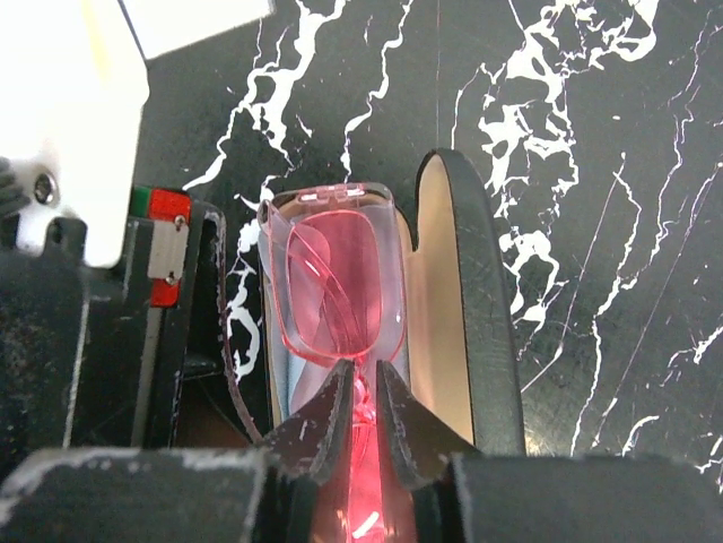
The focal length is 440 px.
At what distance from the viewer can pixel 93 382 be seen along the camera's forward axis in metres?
0.062

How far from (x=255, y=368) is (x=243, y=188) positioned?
0.244 feet

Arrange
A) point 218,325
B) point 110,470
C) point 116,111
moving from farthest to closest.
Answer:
1. point 218,325
2. point 116,111
3. point 110,470

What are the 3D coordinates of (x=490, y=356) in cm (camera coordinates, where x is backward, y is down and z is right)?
(-11.1, 2.0, 3.1)

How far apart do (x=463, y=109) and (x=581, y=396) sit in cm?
13.6

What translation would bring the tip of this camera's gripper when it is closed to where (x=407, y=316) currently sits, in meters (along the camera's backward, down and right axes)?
(-0.031, -0.003, 0.019)

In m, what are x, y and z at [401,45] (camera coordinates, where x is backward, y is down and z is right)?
(-0.185, -0.097, 0.015)

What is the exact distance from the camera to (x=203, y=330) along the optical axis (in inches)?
4.05

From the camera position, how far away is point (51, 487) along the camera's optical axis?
0.100 feet

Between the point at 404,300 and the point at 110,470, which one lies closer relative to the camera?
the point at 110,470

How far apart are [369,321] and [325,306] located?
1.8 centimetres

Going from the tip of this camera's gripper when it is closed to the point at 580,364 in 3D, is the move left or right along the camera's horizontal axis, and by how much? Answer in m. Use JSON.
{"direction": "right", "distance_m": 0.097}

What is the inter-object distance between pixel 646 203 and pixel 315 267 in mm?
150

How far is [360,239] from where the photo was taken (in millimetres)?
173

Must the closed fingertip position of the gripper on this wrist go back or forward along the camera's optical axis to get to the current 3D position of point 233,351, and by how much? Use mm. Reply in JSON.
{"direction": "forward", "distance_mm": 33}

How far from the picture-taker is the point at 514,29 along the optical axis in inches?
7.42

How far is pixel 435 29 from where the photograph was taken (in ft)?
0.609

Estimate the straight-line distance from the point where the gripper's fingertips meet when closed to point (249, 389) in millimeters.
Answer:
64

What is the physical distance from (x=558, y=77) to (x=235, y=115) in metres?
0.139

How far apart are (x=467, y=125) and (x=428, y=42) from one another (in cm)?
3.8

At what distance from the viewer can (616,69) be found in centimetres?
19.3

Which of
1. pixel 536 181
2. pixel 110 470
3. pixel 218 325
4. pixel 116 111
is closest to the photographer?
pixel 110 470

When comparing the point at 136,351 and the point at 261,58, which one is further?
the point at 261,58

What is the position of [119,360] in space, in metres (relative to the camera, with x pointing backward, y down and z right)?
(-0.066, 0.013, -0.037)

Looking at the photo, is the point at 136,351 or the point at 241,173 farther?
the point at 241,173

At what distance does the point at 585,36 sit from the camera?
0.628ft

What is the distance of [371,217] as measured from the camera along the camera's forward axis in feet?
0.569
